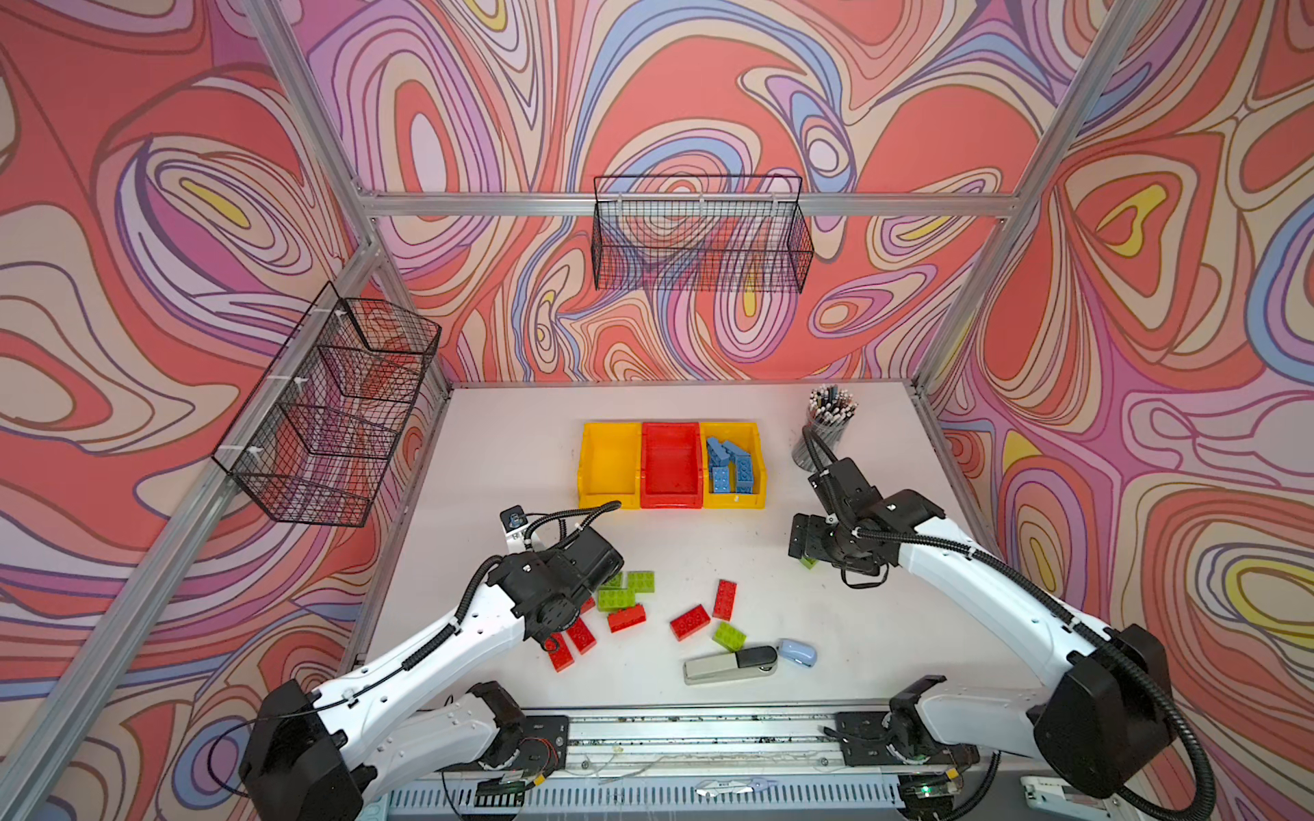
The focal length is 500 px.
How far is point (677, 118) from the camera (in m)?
0.848
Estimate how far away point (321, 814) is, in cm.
39.7
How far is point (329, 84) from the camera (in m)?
0.794
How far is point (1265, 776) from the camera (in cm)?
56.1
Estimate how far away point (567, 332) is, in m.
1.179
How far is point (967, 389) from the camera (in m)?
1.119
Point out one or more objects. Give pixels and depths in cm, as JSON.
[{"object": "grey black stapler", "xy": [750, 661], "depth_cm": 77.7}, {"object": "red plastic bin", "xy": [672, 453], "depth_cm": 112.1}]
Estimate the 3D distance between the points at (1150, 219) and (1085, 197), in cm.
13.9
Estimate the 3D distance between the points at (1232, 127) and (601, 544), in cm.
90.0
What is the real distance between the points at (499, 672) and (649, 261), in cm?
82.5
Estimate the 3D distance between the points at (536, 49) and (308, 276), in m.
0.510
